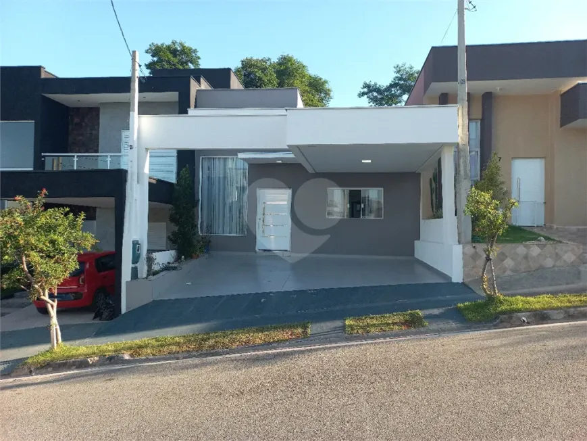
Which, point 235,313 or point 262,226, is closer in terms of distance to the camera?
point 235,313

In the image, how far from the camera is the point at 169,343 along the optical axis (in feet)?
24.3

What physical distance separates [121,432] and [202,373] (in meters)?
1.67

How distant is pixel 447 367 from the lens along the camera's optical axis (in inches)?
213

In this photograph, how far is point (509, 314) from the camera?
7368 mm

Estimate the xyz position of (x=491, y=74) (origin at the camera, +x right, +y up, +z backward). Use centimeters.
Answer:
(613, 453, -1396)

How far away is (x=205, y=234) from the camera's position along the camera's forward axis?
15.8 m

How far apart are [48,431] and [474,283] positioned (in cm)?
817

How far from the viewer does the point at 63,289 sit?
32.6 ft

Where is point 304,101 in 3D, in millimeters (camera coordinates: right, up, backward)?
(702, 7749, -29312)

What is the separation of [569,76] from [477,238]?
6717 millimetres

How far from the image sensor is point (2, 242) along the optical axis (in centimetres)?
683

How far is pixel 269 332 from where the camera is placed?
293 inches

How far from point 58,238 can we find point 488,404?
21.2ft

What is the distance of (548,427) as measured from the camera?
3.87 m

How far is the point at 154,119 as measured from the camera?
36.0 feet

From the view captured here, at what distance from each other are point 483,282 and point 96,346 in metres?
6.82

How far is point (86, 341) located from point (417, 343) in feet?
19.3

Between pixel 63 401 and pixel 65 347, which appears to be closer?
pixel 63 401

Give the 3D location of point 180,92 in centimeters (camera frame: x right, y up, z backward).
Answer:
(-373, 421, -1482)

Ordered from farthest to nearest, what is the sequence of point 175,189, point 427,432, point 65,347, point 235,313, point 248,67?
1. point 248,67
2. point 175,189
3. point 235,313
4. point 65,347
5. point 427,432

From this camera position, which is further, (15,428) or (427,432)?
(15,428)

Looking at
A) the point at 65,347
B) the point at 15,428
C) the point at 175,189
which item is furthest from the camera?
the point at 175,189
